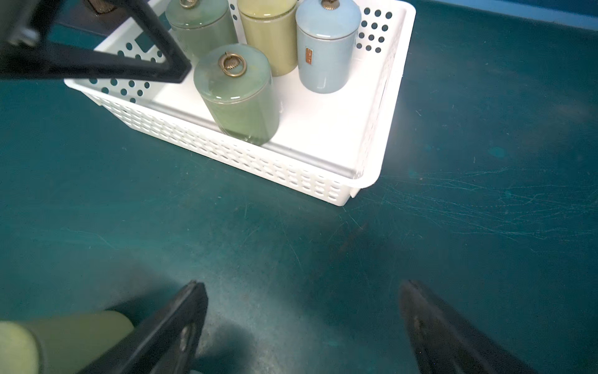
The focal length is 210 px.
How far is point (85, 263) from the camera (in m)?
0.23
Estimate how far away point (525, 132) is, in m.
0.29
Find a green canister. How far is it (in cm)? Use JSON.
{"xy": [233, 75], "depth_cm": 21.0}
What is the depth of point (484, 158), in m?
0.27
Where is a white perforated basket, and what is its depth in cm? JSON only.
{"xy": [322, 155], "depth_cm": 27.9}
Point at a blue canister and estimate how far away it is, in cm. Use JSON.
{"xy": [329, 20], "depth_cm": 24.5}
